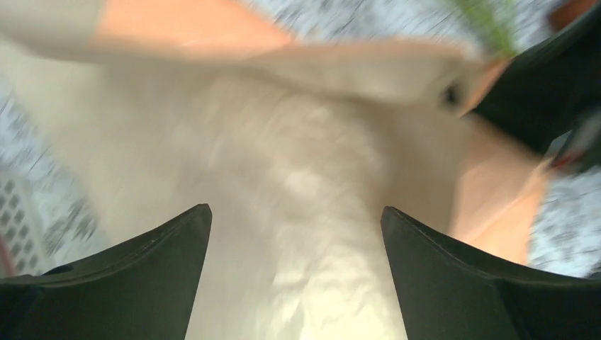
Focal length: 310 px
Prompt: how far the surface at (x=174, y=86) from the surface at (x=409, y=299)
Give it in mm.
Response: Roughly 303 mm

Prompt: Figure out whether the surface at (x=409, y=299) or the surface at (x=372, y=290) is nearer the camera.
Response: The surface at (x=409, y=299)

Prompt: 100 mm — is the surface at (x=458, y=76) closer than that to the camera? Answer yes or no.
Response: No

